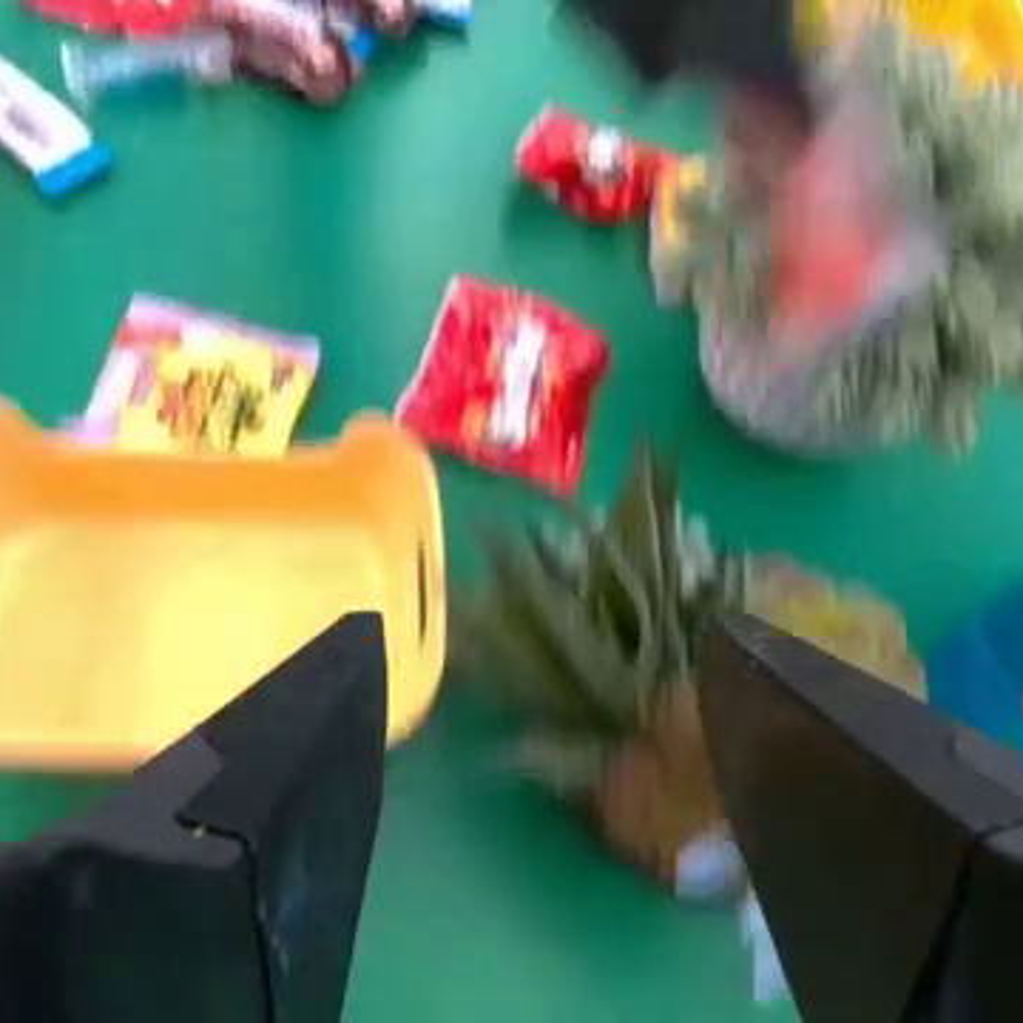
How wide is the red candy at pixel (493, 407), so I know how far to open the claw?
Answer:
7.0 centimeters
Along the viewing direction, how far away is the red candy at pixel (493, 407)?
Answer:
36.0 centimeters
